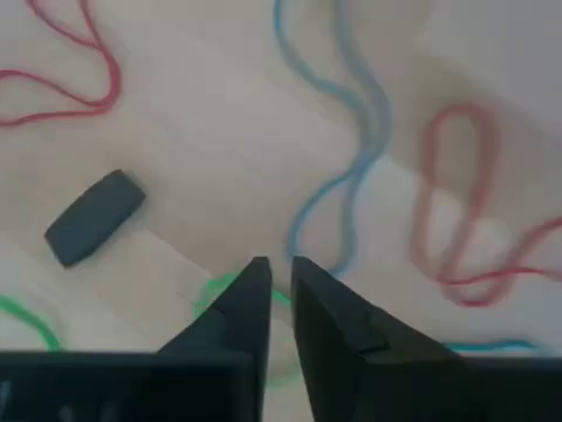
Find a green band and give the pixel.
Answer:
(8, 319)

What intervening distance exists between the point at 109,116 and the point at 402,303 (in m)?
0.169

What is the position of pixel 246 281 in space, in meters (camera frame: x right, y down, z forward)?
(-0.008, 0.015, 0.083)

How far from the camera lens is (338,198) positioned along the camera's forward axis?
7.24 inches

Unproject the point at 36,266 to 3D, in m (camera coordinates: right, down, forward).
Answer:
(-0.130, 0.030, 0.189)

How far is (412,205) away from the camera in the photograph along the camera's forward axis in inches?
7.23

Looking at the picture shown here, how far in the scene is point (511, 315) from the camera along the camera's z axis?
18.6 cm

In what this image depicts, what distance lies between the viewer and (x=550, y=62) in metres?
0.178

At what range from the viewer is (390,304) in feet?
0.615

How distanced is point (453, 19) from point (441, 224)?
0.301 ft

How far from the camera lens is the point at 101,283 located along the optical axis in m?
0.189

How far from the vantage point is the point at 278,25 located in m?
0.178

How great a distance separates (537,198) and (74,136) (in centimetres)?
22.2

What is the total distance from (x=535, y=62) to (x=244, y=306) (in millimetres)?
179

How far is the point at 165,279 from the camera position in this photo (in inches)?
7.42
